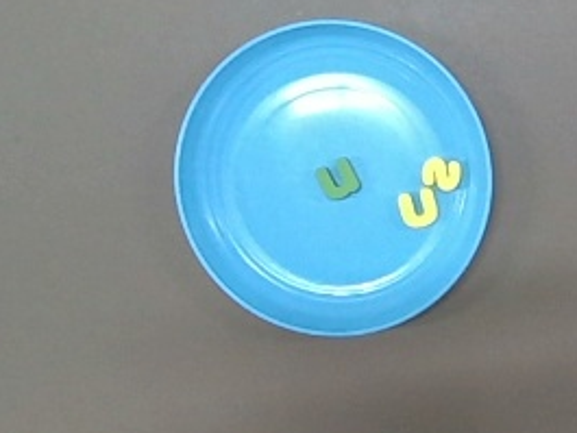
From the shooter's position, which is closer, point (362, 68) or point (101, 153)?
point (362, 68)

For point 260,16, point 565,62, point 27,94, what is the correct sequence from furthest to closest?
1. point 27,94
2. point 260,16
3. point 565,62

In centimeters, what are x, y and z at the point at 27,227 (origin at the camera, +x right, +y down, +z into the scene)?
(-16.7, 0.8, 59.8)

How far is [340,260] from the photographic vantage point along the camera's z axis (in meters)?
0.553

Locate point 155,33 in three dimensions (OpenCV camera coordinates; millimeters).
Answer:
(-81, -116, 565)

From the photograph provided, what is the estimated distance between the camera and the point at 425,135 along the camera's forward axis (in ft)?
1.745

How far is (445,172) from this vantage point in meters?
0.528

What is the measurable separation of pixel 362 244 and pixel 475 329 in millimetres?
94

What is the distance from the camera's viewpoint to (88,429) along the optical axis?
2.000ft

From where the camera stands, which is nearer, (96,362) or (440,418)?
(440,418)

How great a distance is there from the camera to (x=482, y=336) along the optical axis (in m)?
0.549

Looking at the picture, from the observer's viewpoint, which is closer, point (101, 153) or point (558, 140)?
point (558, 140)

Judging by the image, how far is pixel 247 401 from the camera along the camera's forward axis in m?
0.586

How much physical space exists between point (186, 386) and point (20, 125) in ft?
0.662

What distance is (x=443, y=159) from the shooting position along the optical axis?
1.737ft

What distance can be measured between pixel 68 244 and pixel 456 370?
0.885 feet

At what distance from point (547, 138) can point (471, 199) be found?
0.064 metres

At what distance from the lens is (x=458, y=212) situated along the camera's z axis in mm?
528

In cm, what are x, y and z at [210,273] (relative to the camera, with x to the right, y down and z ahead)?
(-4.7, 3.6, 55.3)

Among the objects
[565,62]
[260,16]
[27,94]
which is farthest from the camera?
[27,94]

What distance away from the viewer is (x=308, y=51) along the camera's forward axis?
0.536 metres

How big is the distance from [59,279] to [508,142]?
31.0cm

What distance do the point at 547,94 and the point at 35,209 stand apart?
1.124 feet
